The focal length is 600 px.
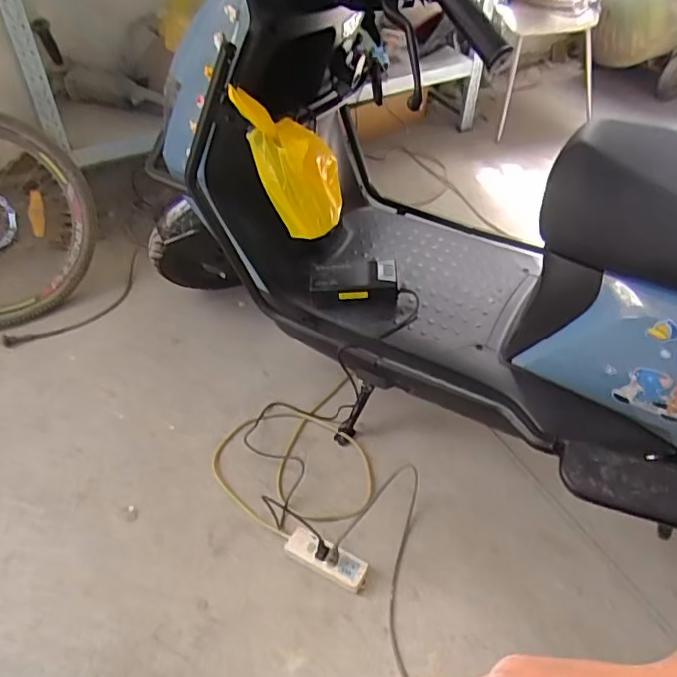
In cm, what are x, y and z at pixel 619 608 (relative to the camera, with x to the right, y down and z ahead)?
(49.3, 47.4, 105.0)

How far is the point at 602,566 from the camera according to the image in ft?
3.595

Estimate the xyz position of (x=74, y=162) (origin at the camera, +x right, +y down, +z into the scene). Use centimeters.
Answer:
(-68.9, -46.0, 156.2)

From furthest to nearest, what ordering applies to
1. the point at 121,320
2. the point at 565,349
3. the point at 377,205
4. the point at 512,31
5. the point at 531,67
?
the point at 531,67 → the point at 512,31 → the point at 121,320 → the point at 377,205 → the point at 565,349

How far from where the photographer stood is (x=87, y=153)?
1.572 metres

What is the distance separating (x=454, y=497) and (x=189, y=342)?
0.736 m

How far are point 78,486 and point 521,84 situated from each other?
85.97 inches

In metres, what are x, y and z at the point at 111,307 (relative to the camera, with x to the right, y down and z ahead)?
(-0.591, -0.082, 1.558)

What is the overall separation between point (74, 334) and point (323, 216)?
83.2cm

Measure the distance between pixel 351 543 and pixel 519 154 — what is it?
4.796 feet

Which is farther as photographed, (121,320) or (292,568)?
(121,320)

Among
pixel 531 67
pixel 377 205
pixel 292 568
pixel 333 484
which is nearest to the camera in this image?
pixel 292 568

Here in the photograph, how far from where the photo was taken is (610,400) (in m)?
0.895

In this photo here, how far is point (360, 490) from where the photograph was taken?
1185 mm

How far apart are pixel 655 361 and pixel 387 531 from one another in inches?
21.68

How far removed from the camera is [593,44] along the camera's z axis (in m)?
2.191

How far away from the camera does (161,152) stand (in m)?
1.117

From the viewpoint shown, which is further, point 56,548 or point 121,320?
point 121,320

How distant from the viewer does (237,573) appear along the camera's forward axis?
1.096m

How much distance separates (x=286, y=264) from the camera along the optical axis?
1.154 meters

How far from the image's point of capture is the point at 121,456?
122.8 centimetres

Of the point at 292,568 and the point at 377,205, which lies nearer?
the point at 292,568

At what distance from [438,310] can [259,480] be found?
50.1 cm
